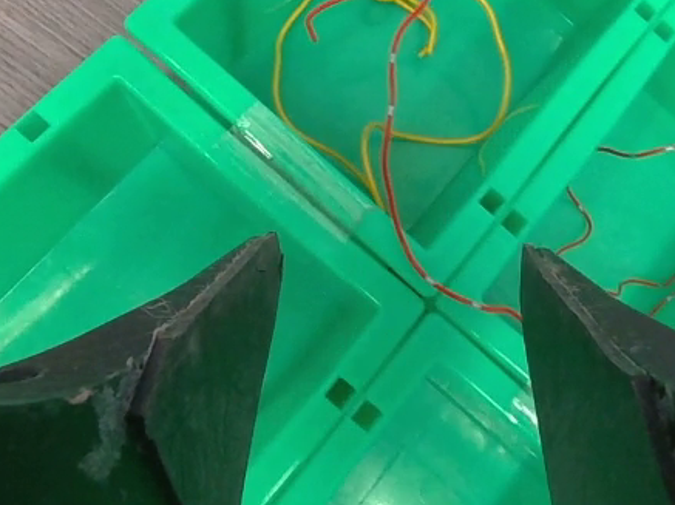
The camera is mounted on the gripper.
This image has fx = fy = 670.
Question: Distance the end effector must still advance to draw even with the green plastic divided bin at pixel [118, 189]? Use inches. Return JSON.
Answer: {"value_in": 3.1}

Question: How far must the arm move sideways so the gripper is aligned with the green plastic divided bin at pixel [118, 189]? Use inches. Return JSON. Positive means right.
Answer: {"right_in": -4.3}

